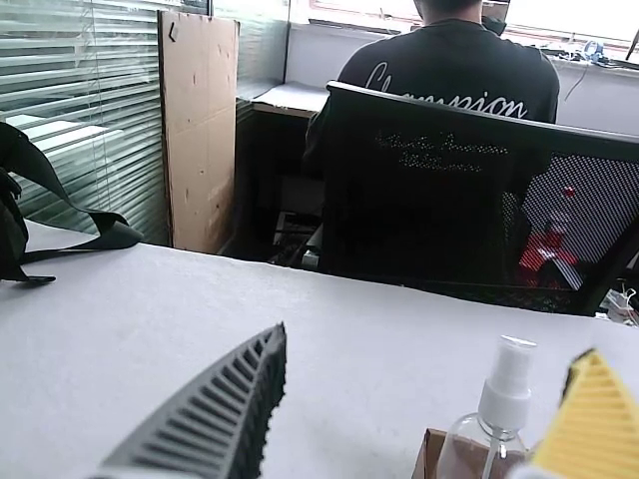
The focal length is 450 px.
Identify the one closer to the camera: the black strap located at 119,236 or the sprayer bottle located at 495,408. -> The sprayer bottle.
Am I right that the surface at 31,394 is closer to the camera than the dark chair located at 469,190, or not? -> Yes.
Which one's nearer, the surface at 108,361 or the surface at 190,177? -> The surface at 108,361.
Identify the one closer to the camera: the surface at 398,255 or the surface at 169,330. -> The surface at 169,330.
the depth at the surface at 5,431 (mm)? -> About 308 millimetres.
